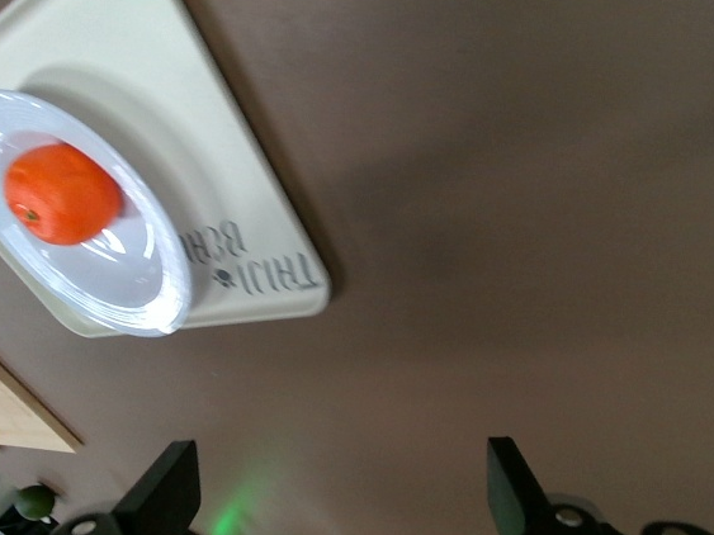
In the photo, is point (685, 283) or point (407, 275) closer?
point (685, 283)

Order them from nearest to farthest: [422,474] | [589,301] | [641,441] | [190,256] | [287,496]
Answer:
[589,301]
[641,441]
[190,256]
[422,474]
[287,496]

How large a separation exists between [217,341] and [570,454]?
1.071ft

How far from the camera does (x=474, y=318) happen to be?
33.1 cm

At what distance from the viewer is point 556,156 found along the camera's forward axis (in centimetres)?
24.6

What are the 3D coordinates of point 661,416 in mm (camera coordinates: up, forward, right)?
(-98, 313, 201)

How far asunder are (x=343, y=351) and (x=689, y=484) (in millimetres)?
273

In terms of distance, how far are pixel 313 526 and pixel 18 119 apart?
1.869ft

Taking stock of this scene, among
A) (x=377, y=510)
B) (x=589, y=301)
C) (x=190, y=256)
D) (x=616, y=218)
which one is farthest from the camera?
(x=377, y=510)

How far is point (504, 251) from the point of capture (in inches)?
11.45

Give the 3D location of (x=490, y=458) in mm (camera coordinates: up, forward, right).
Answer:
(-57, 144, 40)

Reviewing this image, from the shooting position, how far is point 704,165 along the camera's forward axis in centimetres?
22.0

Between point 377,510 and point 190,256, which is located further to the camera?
point 377,510

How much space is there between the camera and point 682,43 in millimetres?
198

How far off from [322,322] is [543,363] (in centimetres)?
17.1

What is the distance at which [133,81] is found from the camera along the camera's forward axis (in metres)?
0.329

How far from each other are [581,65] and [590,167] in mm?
51

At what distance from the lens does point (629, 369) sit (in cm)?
30.3

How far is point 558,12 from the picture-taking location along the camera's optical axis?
210 millimetres

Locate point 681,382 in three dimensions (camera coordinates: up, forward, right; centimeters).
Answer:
(-7.1, 29.2, 20.0)

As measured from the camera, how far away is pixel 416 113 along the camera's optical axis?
0.264 m

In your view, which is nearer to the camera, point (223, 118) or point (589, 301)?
point (589, 301)

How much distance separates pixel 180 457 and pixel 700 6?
24.9 cm
